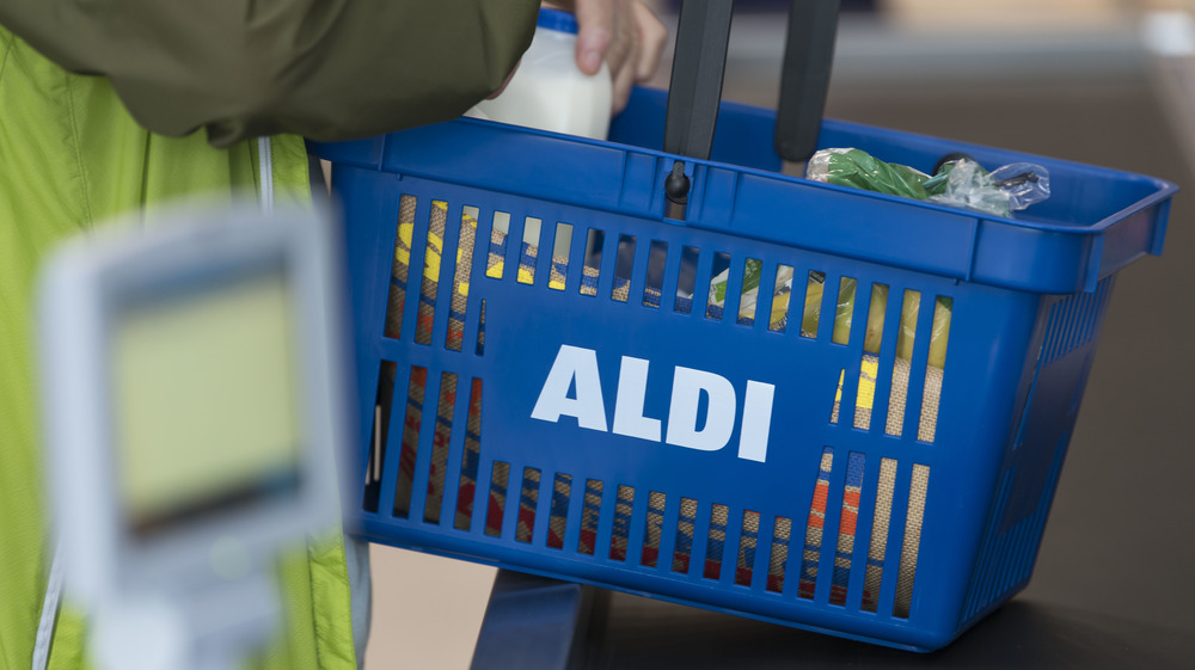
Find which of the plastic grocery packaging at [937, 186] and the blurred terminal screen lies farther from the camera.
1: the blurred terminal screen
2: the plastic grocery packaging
2
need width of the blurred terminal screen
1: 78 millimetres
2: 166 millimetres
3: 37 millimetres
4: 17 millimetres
1
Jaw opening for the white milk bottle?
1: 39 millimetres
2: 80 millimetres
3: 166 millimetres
2
